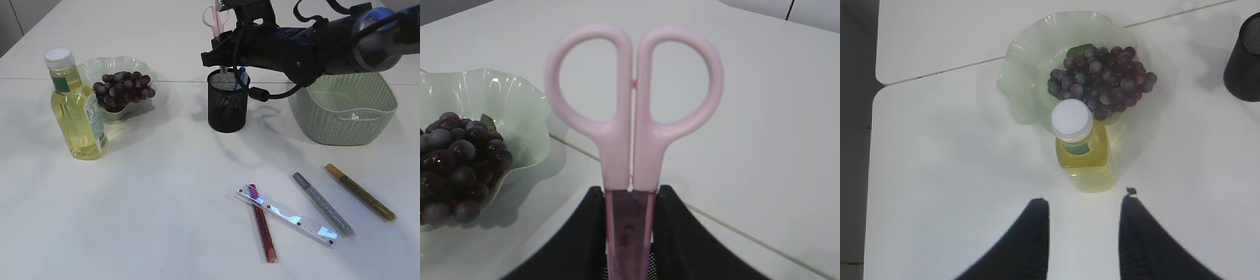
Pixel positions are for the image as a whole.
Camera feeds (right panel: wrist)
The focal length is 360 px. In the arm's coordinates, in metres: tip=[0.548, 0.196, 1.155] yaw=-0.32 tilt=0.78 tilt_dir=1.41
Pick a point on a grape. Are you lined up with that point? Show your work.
Grape: at (1103, 80)
Where the gripper would land if it went straight down: (1124, 272)
Offset right in the picture ≈ -0.016 m
Offset up in the picture ≈ 0.250 m
Picture right, in the arm's axes = (cos(yaw), sin(yaw)) = (cos(-0.32), sin(-0.32)) = (0.949, -0.315)
Picture up, in the arm's axes = (-sin(yaw), cos(yaw)) = (0.315, 0.949)
Move = offset right × picture right + offset up × picture up = -0.016 × (0.949, -0.315) + 0.250 × (0.315, 0.949) = (0.064, 0.242) m
Goal = tip + move = (0.548, 0.196) + (0.064, 0.242) = (0.612, 0.438) m
Distance to move = √(0.064² + 0.242²) = 0.250 m
Lined up (within 0.02 m)? 0.250 ≥ 0.02, so no
